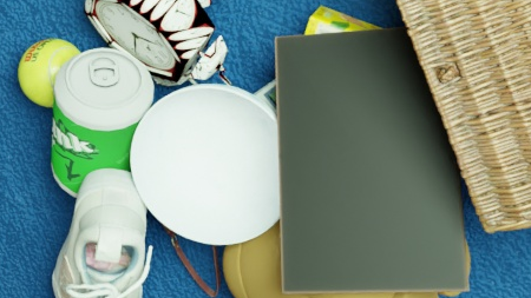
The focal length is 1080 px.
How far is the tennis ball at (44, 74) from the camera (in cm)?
102.6
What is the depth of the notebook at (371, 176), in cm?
85.9
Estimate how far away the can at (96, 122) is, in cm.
98.7
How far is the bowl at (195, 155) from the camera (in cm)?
95.3
